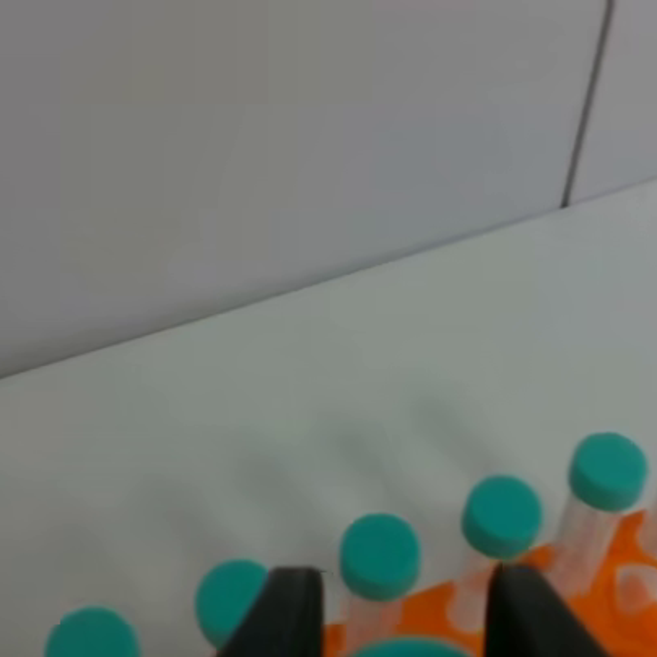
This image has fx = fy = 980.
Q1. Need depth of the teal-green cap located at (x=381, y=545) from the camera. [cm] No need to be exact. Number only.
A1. 25

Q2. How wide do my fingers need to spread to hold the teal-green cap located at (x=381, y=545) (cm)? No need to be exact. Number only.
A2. 2

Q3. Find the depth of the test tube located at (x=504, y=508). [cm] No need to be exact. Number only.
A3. 25

